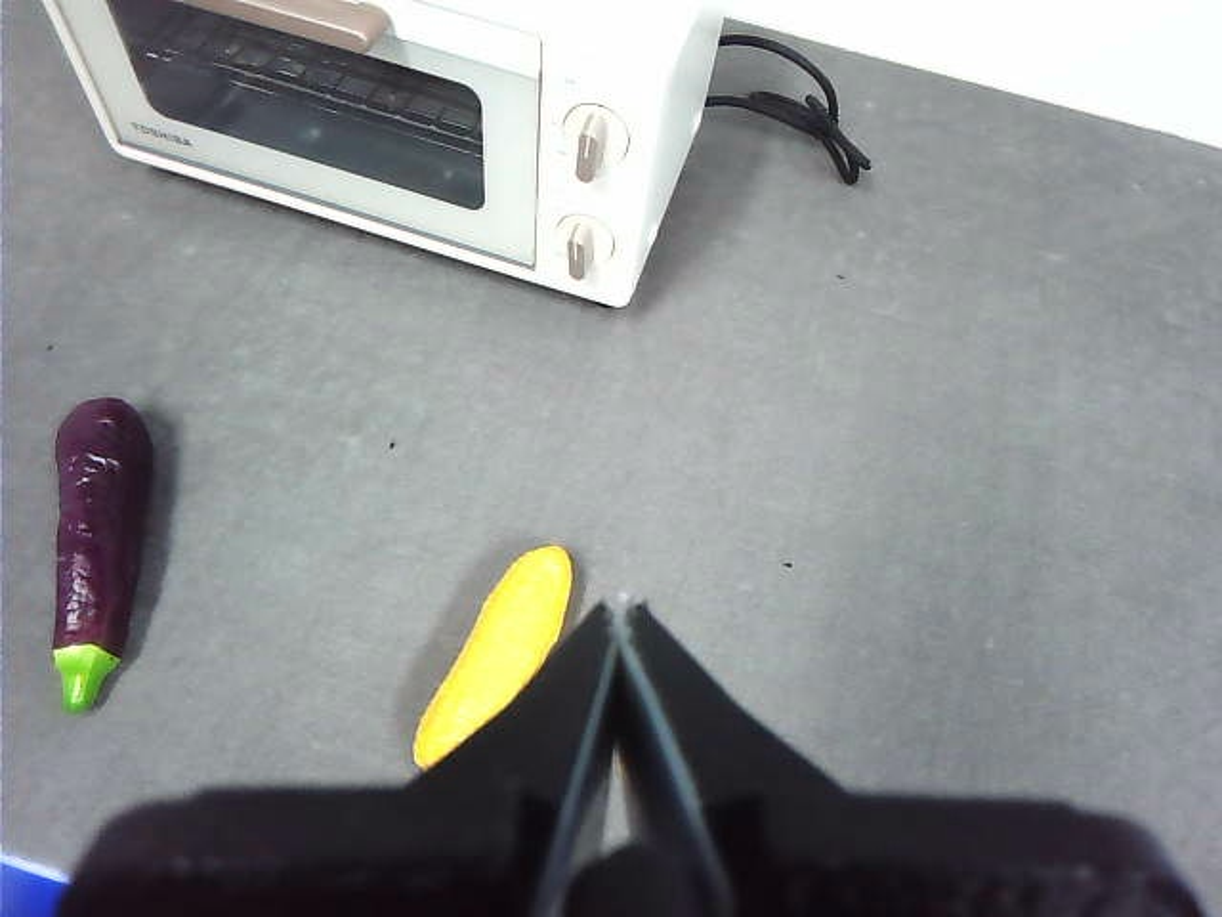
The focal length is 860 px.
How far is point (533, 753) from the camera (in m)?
0.085
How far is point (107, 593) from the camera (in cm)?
42.6
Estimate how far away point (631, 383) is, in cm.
56.4
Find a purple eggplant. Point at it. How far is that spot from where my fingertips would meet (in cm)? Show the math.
Where the fingertips would meet: at (625, 622), depth ≈ 13.4 cm
Purple eggplant: at (104, 447), depth ≈ 44.7 cm
Forward = object depth - fingertip depth = 44.7 - 13.4 = 31.3 cm
Right of the fingertips ≈ -27.0 cm
Down from the fingertips ≈ -3.0 cm
Straight-line distance = √(forward² + right² + down²) = √(31.3² + (-27.0)² + (-3.0)²) = 41.4 cm
